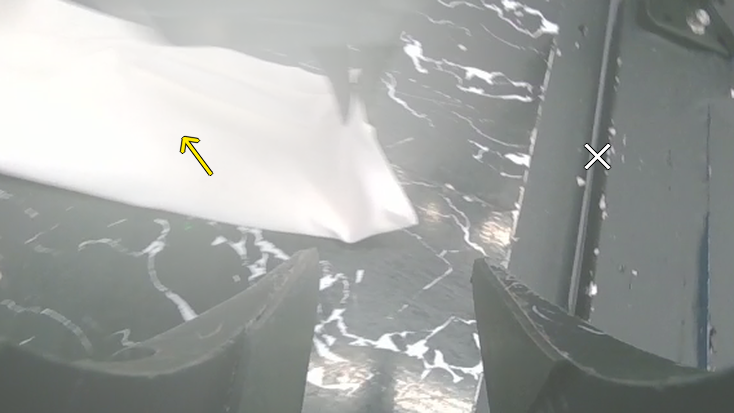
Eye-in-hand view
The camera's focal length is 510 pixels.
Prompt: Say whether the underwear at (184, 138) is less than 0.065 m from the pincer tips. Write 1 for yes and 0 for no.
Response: 0

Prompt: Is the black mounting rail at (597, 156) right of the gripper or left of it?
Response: The lateral correction needed for the black mounting rail at (597, 156) is to the right.

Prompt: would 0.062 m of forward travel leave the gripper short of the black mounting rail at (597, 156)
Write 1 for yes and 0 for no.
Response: 1

